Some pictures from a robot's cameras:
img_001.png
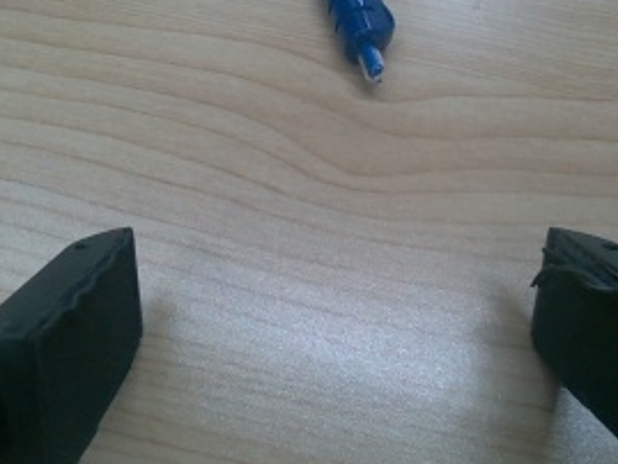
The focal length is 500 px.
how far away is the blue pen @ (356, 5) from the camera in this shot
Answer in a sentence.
The camera is separated from the blue pen @ (356, 5) by 5.3 in.
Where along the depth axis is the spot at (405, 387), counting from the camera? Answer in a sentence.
The range from the camera to the spot at (405, 387) is 3.9 in.
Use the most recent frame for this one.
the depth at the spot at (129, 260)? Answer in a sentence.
Measured from the camera, the spot at (129, 260) is 3.3 in away.
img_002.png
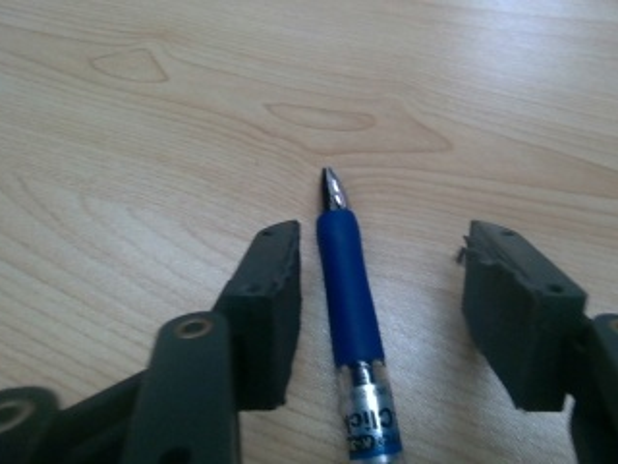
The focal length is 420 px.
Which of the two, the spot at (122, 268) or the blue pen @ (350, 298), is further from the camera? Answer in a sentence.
Measured from the camera, the farther of the spot at (122, 268) and the blue pen @ (350, 298) is the spot at (122, 268).
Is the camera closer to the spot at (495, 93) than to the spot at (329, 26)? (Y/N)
Y.
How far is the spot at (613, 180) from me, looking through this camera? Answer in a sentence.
Looking through the camera, the spot at (613, 180) is about 4.6 in away.
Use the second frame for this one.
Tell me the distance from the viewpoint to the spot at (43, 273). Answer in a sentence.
In camera coordinates, the spot at (43, 273) has a depth of 4.8 in.
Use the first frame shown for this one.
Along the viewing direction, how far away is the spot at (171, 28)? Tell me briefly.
The depth of the spot at (171, 28) is 5.6 in.
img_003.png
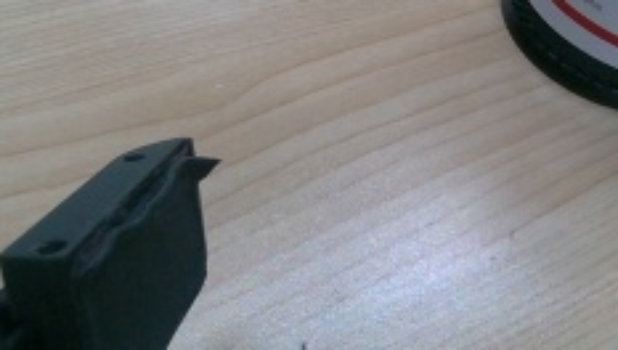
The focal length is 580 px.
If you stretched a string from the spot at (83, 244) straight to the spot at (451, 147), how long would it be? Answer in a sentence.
As the crow flies, the spot at (83, 244) to the spot at (451, 147) is 4.5 in.
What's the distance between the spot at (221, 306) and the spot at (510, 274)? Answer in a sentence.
The actual distance between the spot at (221, 306) and the spot at (510, 274) is close to 2.8 in.
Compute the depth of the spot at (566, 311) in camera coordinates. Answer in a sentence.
The distance between the lens and the spot at (566, 311) is 5.3 in.
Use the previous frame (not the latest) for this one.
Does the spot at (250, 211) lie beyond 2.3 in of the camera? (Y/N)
Y.
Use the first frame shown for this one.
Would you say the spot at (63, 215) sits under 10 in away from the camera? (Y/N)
Y.
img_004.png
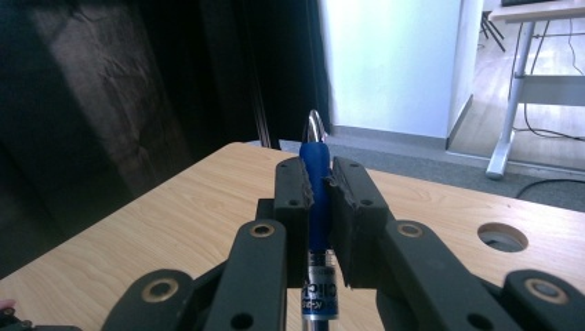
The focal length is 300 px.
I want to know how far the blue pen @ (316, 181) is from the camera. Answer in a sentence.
From where the picture was taken, the blue pen @ (316, 181) is about 3.8 in away.
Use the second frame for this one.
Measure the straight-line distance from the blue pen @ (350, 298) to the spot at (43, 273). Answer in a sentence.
A string stretched from the blue pen @ (350, 298) to the spot at (43, 273) would measure 3.3 in.
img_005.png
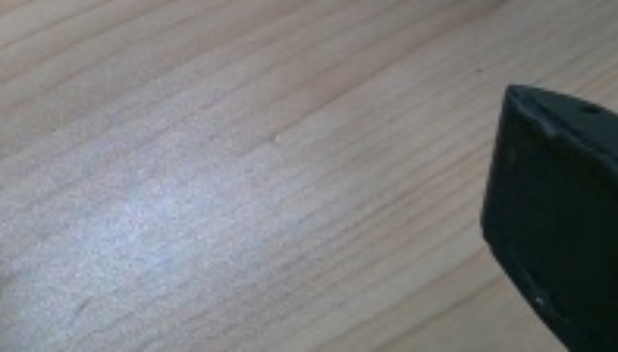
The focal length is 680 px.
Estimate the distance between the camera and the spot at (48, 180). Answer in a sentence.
The camera is separated from the spot at (48, 180) by 4.8 in.
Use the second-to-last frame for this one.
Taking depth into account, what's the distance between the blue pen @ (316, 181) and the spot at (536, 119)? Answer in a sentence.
The blue pen @ (316, 181) and the spot at (536, 119) sit about 88.8 in from each other.
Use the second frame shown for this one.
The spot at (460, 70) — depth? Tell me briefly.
The depth of the spot at (460, 70) is 5.5 in.
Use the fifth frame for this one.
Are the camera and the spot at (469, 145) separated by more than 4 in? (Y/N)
Y.
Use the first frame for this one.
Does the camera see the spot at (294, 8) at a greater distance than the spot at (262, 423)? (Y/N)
Y.
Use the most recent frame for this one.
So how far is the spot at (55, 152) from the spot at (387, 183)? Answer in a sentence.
The straight-line distance between the spot at (55, 152) and the spot at (387, 183) is 2.6 in.
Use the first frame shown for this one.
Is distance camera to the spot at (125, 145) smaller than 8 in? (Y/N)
Y.
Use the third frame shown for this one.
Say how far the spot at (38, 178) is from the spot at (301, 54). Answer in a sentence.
The straight-line distance between the spot at (38, 178) and the spot at (301, 54) is 3.1 in.
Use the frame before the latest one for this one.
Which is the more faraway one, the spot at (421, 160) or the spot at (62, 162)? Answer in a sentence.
Between the spot at (421, 160) and the spot at (62, 162), the greater distance from the camera belongs to the spot at (421, 160).
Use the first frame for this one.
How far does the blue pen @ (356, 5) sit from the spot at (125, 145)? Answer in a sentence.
The real-world distance between the spot at (125, 145) and the blue pen @ (356, 5) is approximately 2.8 in.
